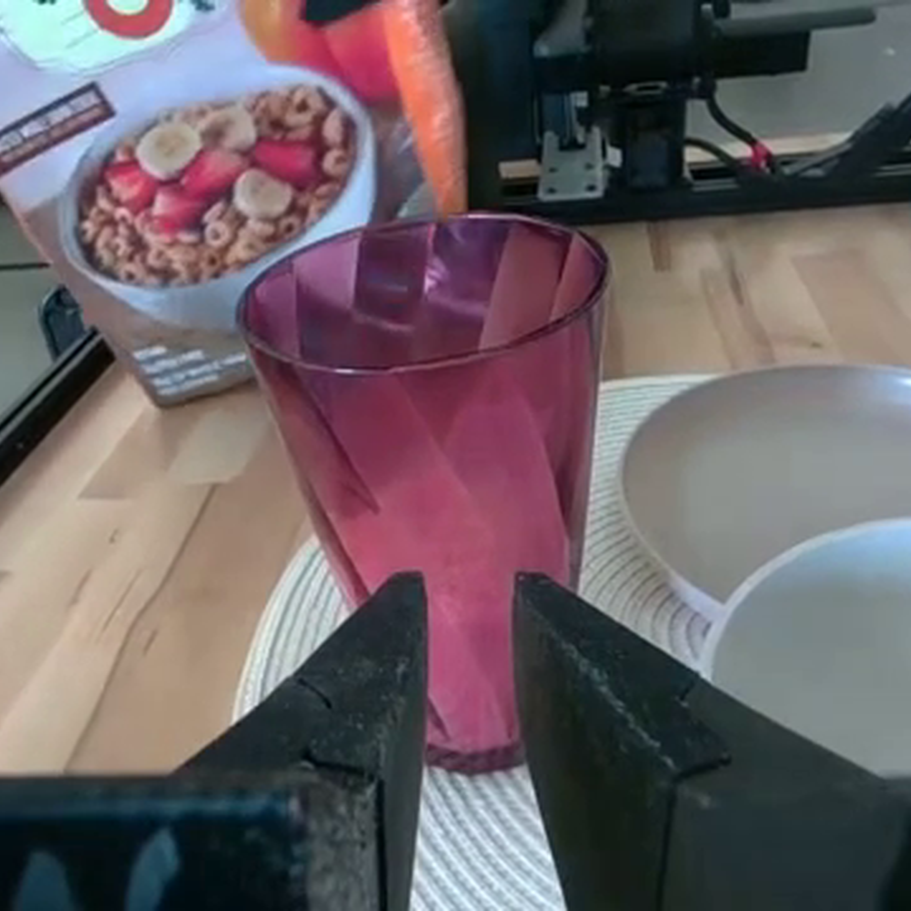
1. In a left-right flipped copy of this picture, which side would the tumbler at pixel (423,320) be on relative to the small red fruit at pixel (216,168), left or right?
left
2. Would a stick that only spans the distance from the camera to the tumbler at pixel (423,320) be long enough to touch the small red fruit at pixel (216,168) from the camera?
no
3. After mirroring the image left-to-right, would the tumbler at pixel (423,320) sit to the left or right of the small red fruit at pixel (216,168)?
left
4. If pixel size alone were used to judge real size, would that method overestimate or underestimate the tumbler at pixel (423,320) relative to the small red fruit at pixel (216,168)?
overestimate
